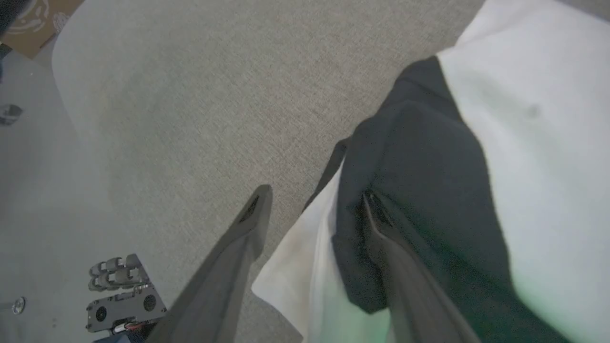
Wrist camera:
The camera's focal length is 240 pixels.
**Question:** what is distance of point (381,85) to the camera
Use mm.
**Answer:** Its depth is about 151 mm.

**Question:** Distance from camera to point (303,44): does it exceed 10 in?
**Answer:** No.

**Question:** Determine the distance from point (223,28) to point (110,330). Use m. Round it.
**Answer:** My estimate is 0.57 m.

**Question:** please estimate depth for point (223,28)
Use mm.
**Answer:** Roughly 218 mm.

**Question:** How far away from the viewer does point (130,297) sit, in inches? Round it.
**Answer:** The camera is 17 in from point (130,297).

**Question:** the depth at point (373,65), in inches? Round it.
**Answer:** 6 in, roughly.

